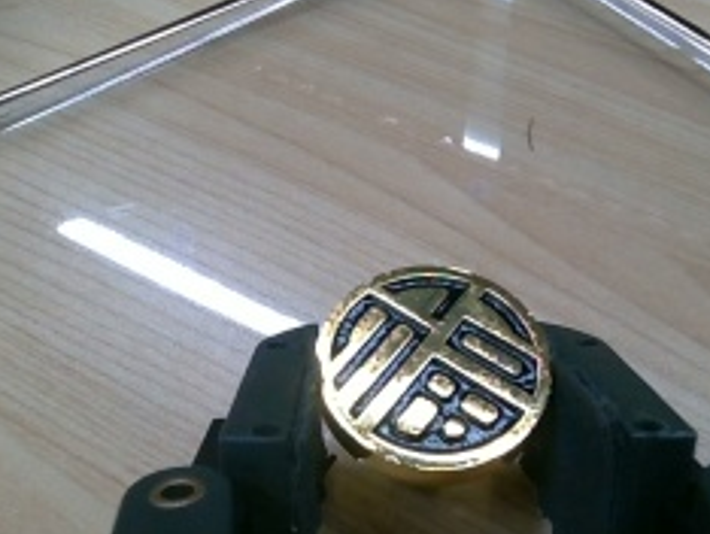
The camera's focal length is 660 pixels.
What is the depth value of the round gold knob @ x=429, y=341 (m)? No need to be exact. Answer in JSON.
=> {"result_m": 0.09}
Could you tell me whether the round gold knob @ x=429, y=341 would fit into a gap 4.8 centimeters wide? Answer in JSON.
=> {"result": true}
